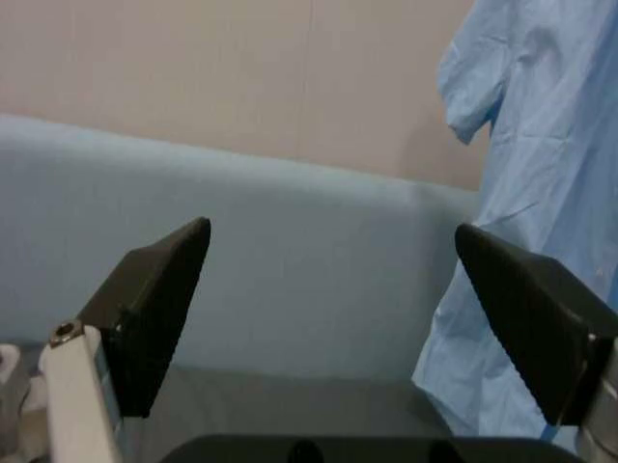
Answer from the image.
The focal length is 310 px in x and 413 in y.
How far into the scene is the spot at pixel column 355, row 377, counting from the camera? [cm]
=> 79.6 centimetres
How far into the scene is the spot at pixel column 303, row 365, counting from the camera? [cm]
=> 78.2 centimetres
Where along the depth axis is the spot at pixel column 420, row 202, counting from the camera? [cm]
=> 71.7 centimetres
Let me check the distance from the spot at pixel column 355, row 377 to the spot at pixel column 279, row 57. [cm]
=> 60.7 centimetres
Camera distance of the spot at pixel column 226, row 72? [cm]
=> 69.4 centimetres
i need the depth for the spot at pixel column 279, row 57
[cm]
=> 69.6 centimetres
